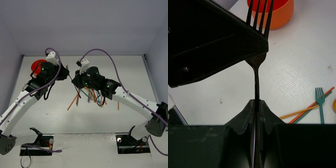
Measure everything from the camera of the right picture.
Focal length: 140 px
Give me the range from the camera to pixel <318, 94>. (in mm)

It's 371 mm away.

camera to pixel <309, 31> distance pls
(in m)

About 0.445 m.

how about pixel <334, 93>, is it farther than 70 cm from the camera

no

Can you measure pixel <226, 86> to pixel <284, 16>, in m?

The distance is about 0.297 m.

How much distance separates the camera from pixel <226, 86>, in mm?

The depth is 481 mm.

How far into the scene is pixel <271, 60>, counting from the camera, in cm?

Pixel <271, 60> sits about 45.7 cm away.

